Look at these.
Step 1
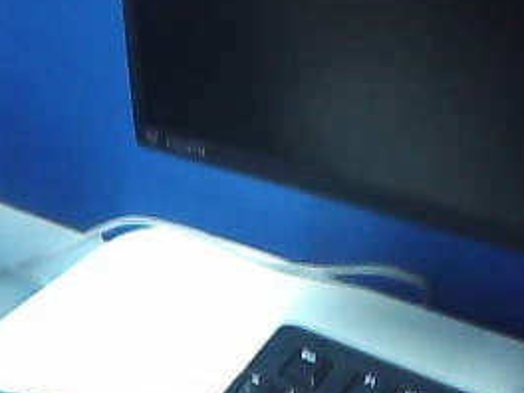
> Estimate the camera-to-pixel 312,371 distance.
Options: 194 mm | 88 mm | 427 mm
427 mm
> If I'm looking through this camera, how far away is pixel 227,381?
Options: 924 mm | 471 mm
471 mm
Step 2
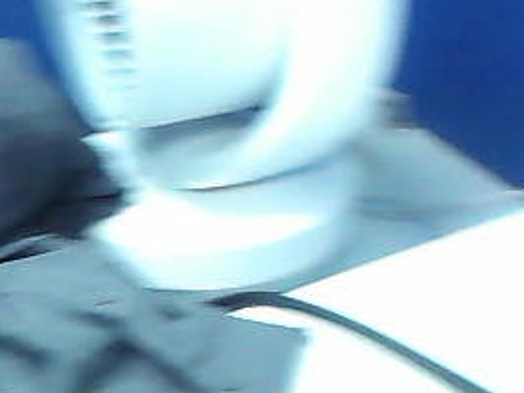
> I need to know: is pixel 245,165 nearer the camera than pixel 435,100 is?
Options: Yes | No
Yes
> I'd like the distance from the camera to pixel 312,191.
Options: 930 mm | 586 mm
586 mm
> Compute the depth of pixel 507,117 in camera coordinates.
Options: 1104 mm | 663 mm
663 mm
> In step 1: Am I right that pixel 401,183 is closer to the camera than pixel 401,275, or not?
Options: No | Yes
Yes
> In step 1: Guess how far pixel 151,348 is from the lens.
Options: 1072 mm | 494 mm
494 mm
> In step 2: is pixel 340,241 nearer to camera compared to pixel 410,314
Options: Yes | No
No
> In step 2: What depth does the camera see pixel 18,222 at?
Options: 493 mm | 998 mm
493 mm
